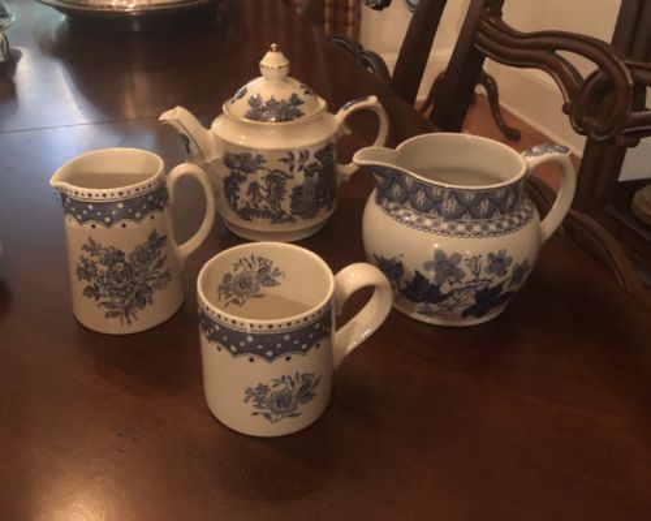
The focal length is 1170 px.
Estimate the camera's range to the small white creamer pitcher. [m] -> 0.841
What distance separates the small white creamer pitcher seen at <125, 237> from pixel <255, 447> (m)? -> 0.182
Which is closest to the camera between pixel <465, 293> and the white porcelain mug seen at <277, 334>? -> white porcelain mug seen at <277, 334>
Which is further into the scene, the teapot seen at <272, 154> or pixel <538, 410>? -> teapot seen at <272, 154>
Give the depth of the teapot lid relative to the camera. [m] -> 0.956
